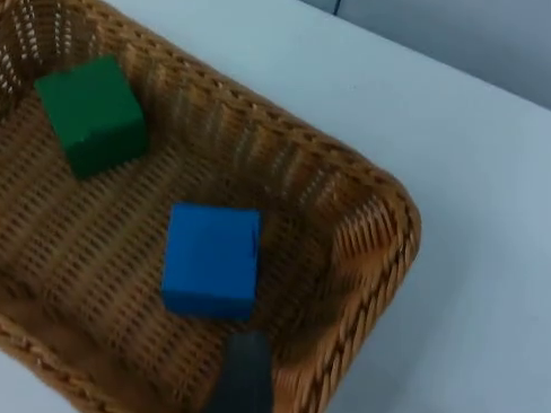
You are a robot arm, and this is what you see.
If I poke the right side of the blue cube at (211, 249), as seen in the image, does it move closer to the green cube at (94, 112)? Yes
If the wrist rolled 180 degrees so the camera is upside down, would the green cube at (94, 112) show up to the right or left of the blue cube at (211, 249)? Right
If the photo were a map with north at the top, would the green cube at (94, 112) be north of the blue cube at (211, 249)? Yes
